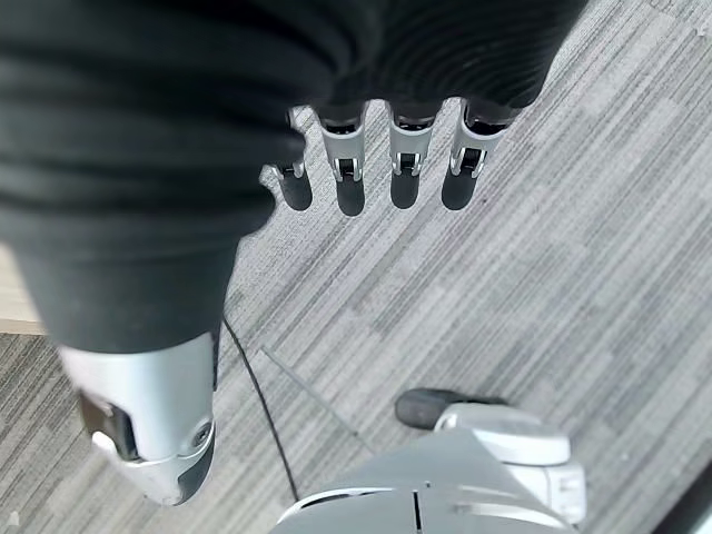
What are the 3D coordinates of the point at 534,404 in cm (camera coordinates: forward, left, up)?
(49.0, -27.3, -16.9)

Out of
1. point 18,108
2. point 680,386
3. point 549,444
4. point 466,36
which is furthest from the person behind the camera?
point 680,386

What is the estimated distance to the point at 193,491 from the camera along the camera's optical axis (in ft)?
0.314

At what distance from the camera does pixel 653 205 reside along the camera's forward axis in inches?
19.18

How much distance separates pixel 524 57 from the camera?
0.077m

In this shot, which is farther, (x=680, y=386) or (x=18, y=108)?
(x=680, y=386)

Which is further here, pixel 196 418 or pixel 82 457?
pixel 82 457

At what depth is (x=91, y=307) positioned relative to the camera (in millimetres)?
54

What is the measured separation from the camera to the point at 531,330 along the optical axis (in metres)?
0.499

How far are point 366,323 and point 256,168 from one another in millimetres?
491

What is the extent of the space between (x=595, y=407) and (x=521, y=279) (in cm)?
19.7

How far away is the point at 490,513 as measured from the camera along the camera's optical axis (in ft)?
0.526

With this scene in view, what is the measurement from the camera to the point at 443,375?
0.514m

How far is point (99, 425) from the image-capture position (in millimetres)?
71

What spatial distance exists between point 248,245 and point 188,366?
1.788 feet

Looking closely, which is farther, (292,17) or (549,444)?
(549,444)

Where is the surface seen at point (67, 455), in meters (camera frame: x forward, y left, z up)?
(0.611, 0.475, -0.301)

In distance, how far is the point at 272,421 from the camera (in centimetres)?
55.4

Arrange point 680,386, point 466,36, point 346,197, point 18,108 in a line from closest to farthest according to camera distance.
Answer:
point 18,108, point 466,36, point 346,197, point 680,386

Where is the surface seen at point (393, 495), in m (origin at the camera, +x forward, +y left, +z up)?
(0.176, -0.027, -0.106)

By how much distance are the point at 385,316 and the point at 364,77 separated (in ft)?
1.573

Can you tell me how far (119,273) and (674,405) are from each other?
0.650 m

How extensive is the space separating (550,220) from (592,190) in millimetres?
72
